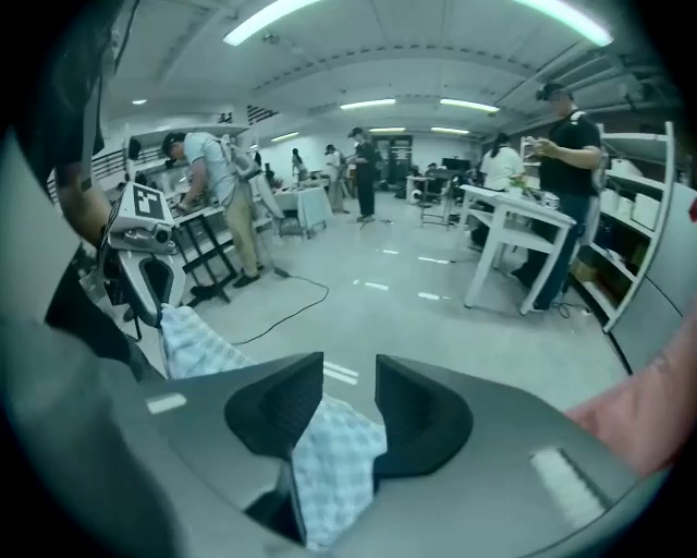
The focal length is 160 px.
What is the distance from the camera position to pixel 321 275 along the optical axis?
1535 mm

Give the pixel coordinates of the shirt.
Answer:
(326,459)

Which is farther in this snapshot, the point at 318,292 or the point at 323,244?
the point at 323,244

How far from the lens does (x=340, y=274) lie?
5.061 ft

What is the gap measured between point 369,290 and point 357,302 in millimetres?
167

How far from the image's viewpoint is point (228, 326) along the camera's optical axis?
1016mm

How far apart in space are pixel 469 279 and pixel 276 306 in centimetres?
174.1

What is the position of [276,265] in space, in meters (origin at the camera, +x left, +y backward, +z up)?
(0.851, -1.733, 0.092)

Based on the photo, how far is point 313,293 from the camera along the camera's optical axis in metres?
1.32

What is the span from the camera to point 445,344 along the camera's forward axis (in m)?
0.87

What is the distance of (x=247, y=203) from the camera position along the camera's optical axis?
3.954ft

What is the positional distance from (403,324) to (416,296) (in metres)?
0.31

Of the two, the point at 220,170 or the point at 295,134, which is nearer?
the point at 220,170

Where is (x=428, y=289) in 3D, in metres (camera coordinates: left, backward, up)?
(-0.640, -1.303, -0.132)

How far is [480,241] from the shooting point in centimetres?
200.0

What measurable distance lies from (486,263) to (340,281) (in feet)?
3.68

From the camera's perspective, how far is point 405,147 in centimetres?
446.2

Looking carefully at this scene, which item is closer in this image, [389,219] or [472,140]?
[389,219]
